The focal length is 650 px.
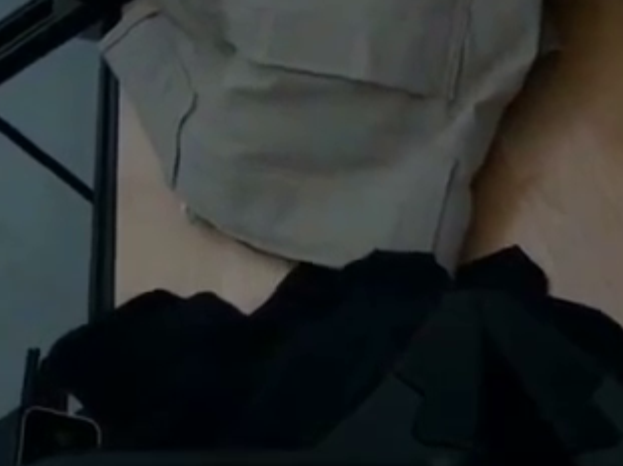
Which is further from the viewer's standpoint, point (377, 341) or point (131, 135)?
point (131, 135)

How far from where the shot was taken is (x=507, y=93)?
0.968ft

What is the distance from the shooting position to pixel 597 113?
296 mm

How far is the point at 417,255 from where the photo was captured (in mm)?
273

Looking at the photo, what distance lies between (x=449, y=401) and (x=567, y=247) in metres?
0.230

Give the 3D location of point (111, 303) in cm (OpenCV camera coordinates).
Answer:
(-11.9, 4.2, 42.1)

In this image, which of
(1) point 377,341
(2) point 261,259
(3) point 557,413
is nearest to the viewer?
(3) point 557,413

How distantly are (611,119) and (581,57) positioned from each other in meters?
0.045

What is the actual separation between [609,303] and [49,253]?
1.891m

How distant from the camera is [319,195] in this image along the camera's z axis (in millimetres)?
325

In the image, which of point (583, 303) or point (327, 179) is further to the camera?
point (327, 179)

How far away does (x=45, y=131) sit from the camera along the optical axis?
88.18 inches

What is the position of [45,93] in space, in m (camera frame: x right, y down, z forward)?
(-0.897, -0.483, 2.369)

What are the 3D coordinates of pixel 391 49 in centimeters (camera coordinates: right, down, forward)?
(3.7, -8.3, 28.8)

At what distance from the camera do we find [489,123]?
0.296 meters

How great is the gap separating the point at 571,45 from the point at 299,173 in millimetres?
158

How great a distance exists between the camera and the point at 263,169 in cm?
33.5

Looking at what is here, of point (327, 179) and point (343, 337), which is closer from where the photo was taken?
point (343, 337)

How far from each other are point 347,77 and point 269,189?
7.6cm

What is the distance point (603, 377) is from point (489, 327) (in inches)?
0.75

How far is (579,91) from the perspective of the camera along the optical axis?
0.308 metres

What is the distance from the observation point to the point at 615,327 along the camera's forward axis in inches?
9.32

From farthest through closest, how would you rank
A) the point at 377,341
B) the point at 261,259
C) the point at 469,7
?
the point at 261,259, the point at 469,7, the point at 377,341
